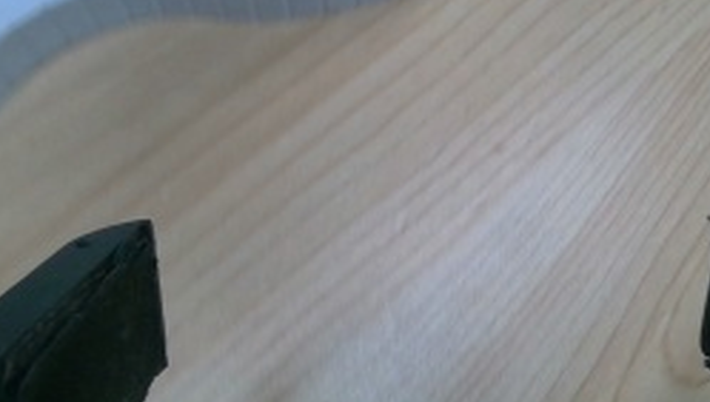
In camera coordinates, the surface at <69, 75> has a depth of 18.4 cm.
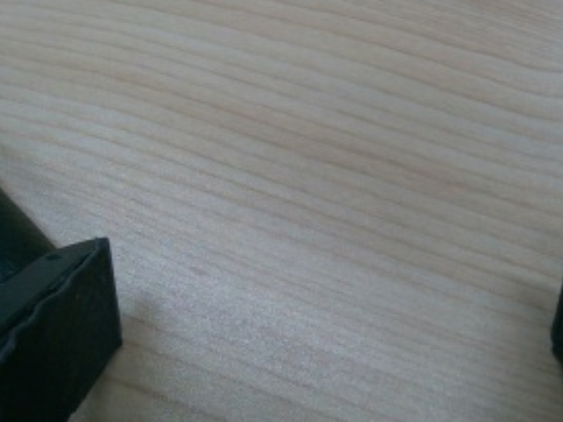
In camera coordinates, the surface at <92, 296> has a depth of 7.4 cm.
